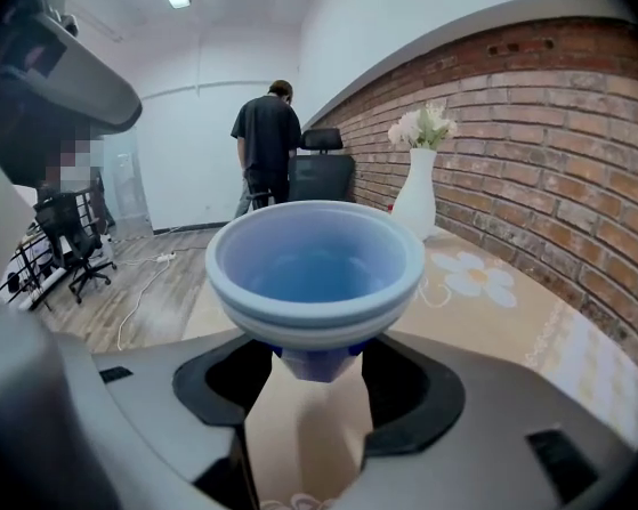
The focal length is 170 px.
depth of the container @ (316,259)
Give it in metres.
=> It's about 0.108 metres away.
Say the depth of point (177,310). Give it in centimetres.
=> The camera is 104.6 centimetres from point (177,310).
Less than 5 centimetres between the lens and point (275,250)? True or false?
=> False
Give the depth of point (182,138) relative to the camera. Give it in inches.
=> Depth: 67.4 inches.
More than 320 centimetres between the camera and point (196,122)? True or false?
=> False
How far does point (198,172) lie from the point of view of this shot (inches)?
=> That's 79.5 inches.
